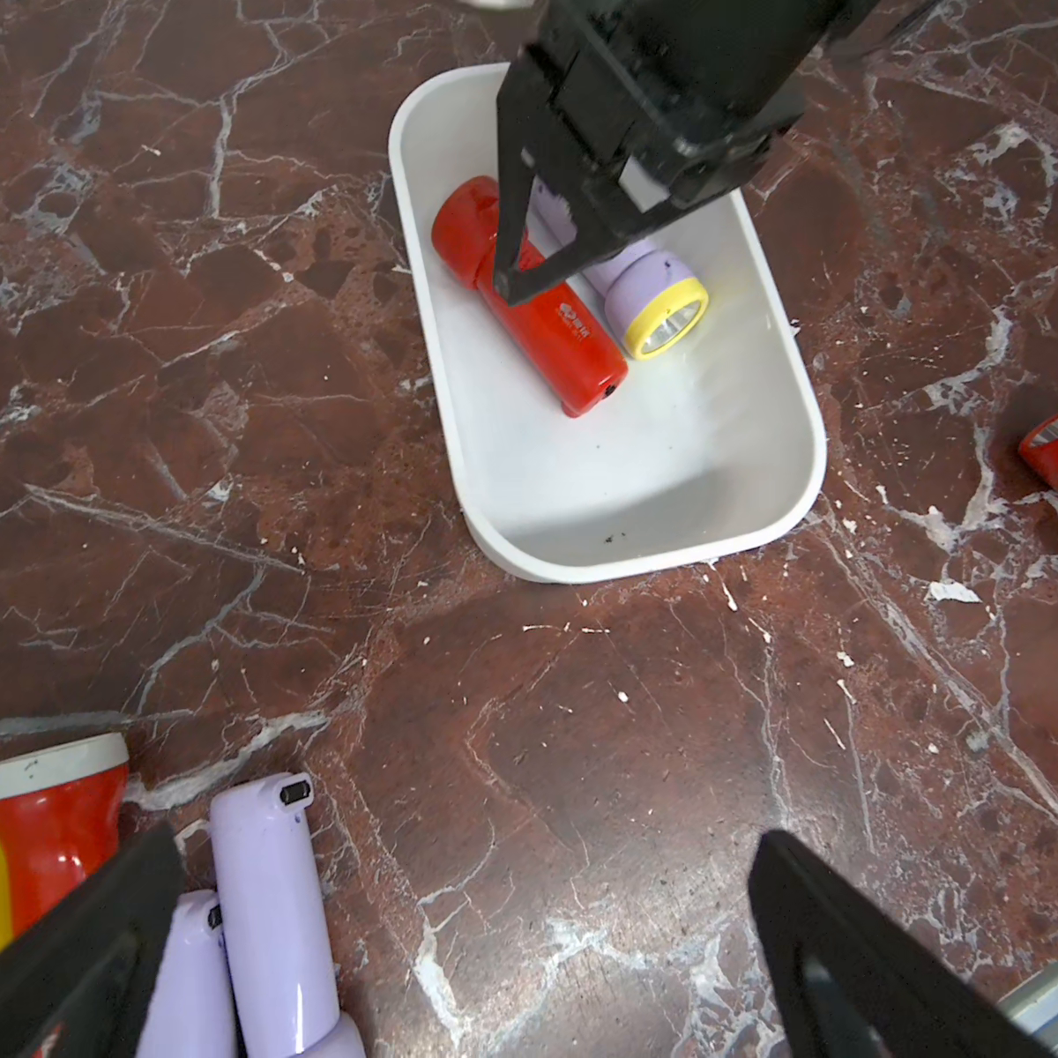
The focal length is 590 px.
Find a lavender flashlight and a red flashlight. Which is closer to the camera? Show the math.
Lavender flashlight: at (292, 1019), depth ~ 21.2 cm
Red flashlight: at (562, 339), depth ~ 29.0 cm
Compare the depths: 21.2 < 29.0
Closer to the camera: lavender flashlight
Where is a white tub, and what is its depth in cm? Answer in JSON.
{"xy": [686, 472], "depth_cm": 31.7}
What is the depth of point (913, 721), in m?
0.29
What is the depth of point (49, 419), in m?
0.30
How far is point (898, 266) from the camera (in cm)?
36.8
